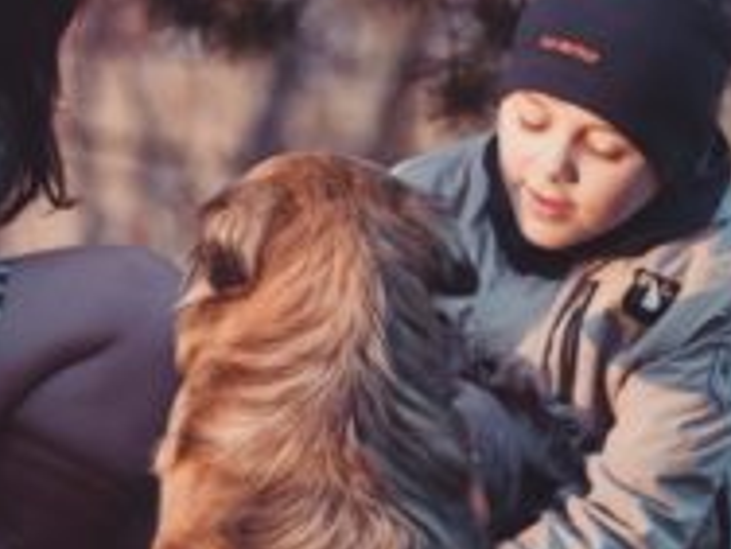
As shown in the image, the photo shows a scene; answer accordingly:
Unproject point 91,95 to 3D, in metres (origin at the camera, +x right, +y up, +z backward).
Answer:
(-1.16, 0.76, -11.97)

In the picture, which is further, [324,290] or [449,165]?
[449,165]

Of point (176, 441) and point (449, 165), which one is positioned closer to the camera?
point (176, 441)

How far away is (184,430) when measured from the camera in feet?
13.1

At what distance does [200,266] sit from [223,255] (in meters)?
0.07

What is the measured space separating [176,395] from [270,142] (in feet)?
22.4

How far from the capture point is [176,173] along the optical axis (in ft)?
36.5

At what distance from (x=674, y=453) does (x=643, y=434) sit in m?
0.06

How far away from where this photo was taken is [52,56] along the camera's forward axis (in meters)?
5.23

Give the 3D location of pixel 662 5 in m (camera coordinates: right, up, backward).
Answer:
(0.47, 0.42, -4.49)

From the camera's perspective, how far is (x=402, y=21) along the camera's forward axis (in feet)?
24.4

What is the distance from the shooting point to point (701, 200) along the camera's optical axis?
4569 millimetres

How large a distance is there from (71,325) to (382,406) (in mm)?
1034

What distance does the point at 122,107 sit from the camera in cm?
1179

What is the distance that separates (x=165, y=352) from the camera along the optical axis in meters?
4.83

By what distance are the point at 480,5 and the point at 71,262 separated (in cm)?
226

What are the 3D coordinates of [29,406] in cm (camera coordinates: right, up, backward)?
(-57, -22, -479)

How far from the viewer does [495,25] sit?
6.87 meters

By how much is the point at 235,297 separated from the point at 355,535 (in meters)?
0.40

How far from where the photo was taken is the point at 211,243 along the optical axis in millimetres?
4004
